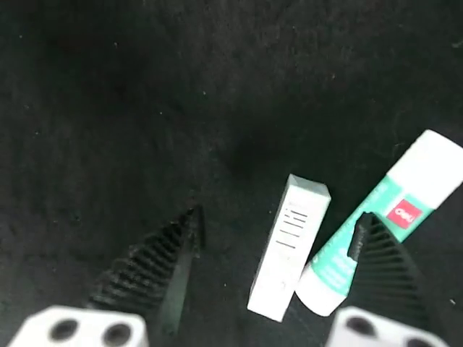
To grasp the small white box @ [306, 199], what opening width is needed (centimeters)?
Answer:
It's about 1.8 centimetres across.
